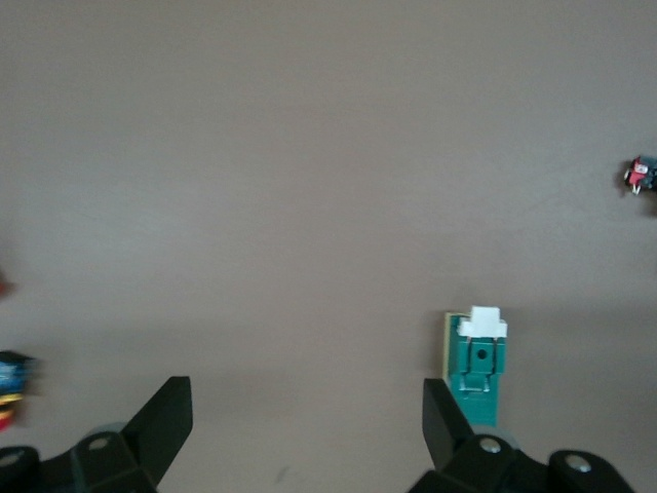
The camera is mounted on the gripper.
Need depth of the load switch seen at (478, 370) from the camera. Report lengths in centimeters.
about 35.2 cm
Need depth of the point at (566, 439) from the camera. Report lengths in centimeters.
about 39.4 cm
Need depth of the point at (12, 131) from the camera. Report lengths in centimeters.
about 42.3 cm
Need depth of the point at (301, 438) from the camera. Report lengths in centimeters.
about 40.4 cm
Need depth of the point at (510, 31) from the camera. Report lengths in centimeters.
about 40.2 cm
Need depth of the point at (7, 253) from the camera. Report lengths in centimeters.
about 42.1 cm
